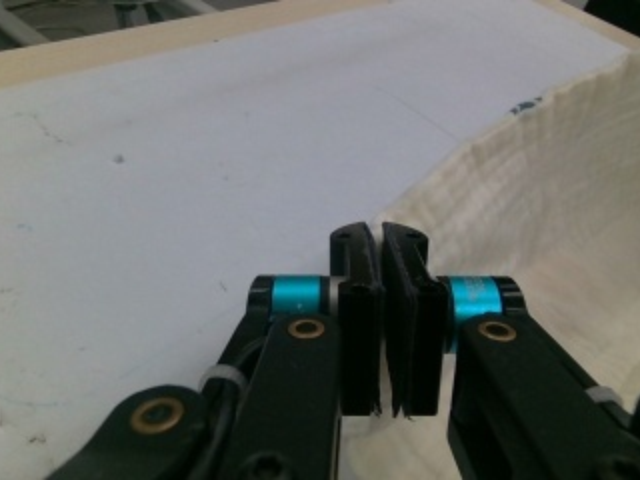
The scene depth at the spot at (13, 63) is 11.2 inches.
Of the spot at (317, 35) and the spot at (113, 167), the more distant from the viewpoint is the spot at (317, 35).
The range from the camera to the spot at (427, 129) is 11.9 inches.
Measured from the camera, the spot at (121, 115) is 10.4 inches away.
